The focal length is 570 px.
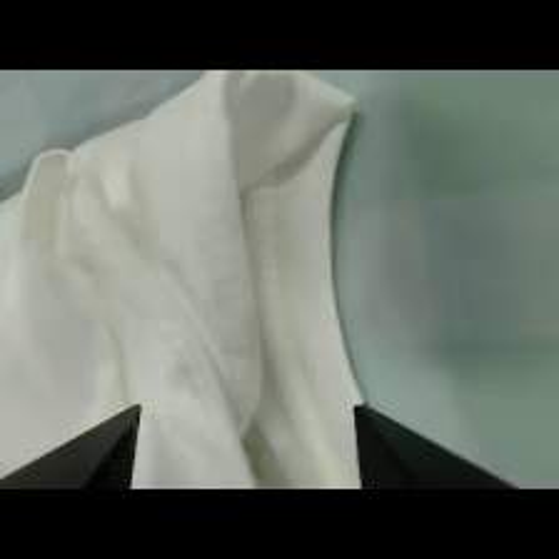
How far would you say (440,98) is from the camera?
146mm

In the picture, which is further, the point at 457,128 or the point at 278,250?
the point at 278,250

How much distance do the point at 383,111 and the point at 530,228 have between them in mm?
50

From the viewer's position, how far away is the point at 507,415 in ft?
0.497

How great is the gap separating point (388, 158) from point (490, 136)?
2.7 cm

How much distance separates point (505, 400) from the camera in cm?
15.1

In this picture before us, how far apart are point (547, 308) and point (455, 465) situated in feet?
0.146

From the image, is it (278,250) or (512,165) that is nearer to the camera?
(512,165)

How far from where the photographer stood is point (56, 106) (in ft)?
0.775

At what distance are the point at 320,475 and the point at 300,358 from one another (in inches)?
1.69

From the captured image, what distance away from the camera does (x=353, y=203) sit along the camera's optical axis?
0.165m

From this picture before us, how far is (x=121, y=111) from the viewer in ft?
0.707

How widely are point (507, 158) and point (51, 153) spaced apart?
184 millimetres

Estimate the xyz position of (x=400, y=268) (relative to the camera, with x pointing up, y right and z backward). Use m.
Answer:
(0.012, 0.044, -0.159)

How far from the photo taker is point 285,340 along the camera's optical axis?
19.4 cm

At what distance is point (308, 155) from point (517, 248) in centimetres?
6.7

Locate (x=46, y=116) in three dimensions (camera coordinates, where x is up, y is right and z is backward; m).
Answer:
(0.082, -0.083, -0.242)

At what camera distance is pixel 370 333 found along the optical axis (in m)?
0.171

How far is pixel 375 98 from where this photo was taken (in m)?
0.155

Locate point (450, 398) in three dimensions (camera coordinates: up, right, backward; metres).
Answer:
(-0.024, 0.058, -0.161)
